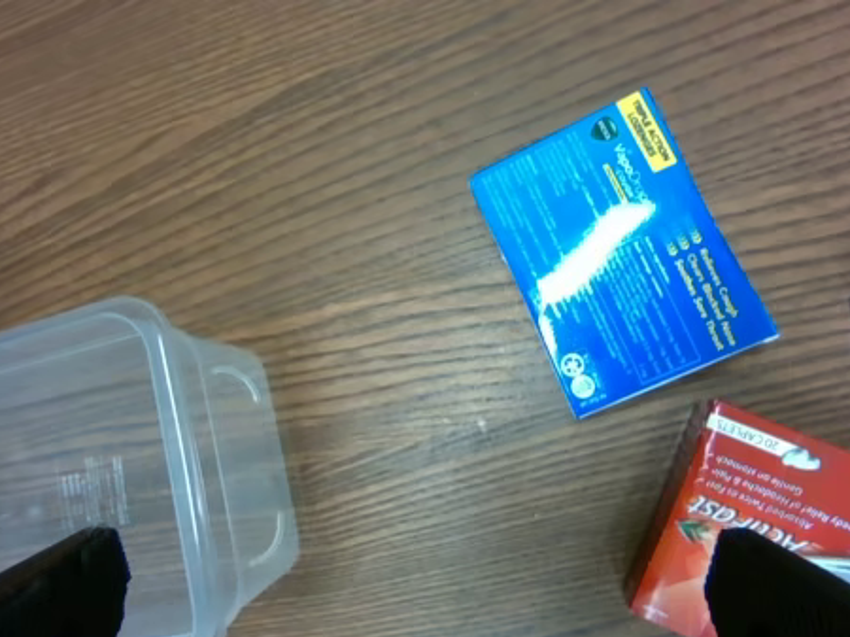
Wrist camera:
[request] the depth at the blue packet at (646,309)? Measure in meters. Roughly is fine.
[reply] 0.24m
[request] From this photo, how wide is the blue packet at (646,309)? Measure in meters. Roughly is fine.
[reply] 0.08m
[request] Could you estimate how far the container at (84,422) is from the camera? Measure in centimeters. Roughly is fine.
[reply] 33cm
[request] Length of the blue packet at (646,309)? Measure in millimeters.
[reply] 110mm
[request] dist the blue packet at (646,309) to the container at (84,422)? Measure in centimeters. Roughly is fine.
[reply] 29cm
